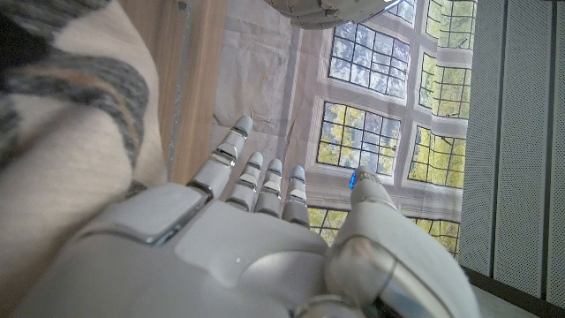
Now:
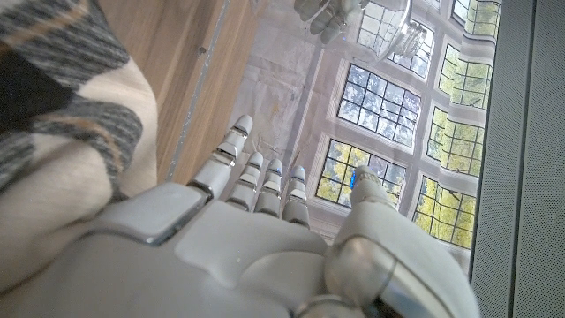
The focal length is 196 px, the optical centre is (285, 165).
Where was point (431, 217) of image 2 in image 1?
[426, 165]
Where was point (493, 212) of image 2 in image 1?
[478, 152]
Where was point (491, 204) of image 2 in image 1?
[476, 145]
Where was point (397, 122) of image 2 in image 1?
[389, 74]
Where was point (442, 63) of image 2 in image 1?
[428, 4]
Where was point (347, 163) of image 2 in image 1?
[343, 124]
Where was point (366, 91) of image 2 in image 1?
[355, 44]
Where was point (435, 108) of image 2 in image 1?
[424, 54]
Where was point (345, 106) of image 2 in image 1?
[336, 64]
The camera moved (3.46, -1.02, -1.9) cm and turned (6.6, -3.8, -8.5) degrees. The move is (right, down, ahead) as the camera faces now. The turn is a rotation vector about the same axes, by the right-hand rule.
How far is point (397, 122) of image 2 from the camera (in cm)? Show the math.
Match in image 1: (389, 74)
Lens distortion: small, but non-square pixels can throw off triangulation
Depth by eye ≈ 62.7 cm
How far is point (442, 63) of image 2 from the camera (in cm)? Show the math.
Match in image 1: (428, 4)
Lens distortion: small, but non-square pixels can throw off triangulation
Depth by eye ≈ 69.2 cm
